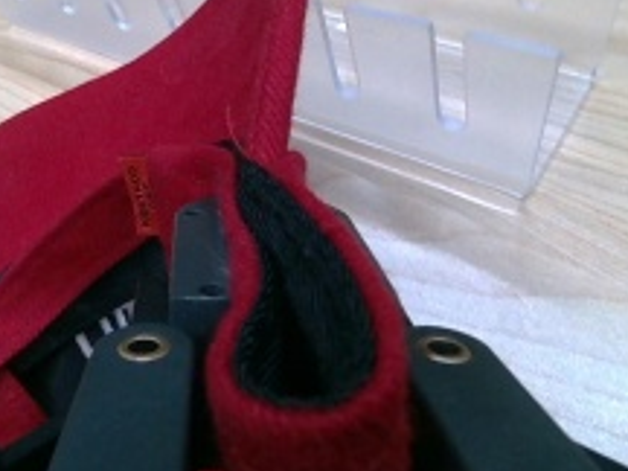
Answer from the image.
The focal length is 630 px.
**Question:** What's the distance to pixel (x=321, y=109) from the camera position?
**Answer:** 25 centimeters.

**Question:** Pixel (x=321, y=109) is how far from pixel (x=559, y=4)?
**Answer:** 9 centimeters.

**Question:** Need to know the nearer one: pixel (x=364, y=405) or pixel (x=481, y=68).
**Answer:** Pixel (x=364, y=405).

**Question:** Determine whether pixel (x=199, y=199) is positioned farther from the camera than pixel (x=393, y=251).
**Answer:** No.

